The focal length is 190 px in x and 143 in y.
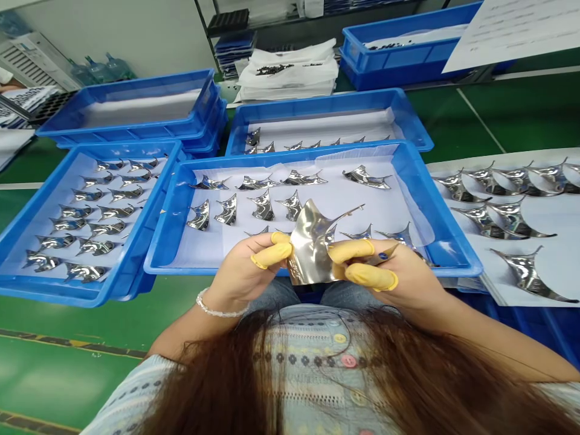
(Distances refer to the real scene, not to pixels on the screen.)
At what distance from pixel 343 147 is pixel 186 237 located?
469mm

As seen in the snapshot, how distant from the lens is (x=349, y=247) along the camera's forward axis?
6.79 inches

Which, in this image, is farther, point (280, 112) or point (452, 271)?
point (280, 112)

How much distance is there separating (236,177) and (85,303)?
1.562 ft

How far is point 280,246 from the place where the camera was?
174 millimetres

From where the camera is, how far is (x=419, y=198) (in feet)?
1.393

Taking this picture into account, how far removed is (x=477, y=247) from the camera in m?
0.427

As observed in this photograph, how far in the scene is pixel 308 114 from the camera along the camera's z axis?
0.738 m

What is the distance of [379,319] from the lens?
0.762 feet

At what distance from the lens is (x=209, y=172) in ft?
1.633

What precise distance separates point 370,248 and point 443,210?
288mm

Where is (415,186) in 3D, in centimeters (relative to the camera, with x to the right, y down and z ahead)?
(24.8, -8.3, 43.3)

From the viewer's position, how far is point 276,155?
0.475 meters

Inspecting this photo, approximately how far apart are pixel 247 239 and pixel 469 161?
0.601m

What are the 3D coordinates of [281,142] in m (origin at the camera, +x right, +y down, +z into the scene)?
(-0.036, -0.344, 0.663)

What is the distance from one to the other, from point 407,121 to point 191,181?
2.236 ft

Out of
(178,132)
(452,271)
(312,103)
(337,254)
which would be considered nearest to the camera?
(337,254)

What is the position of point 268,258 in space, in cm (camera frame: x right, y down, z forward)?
(-2.0, 5.0, 17.1)

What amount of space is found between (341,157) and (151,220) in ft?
1.637

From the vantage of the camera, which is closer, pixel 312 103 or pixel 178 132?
pixel 178 132

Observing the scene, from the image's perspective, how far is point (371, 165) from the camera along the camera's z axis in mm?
508

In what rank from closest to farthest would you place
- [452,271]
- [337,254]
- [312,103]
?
1. [337,254]
2. [452,271]
3. [312,103]

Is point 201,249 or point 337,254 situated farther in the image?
point 201,249
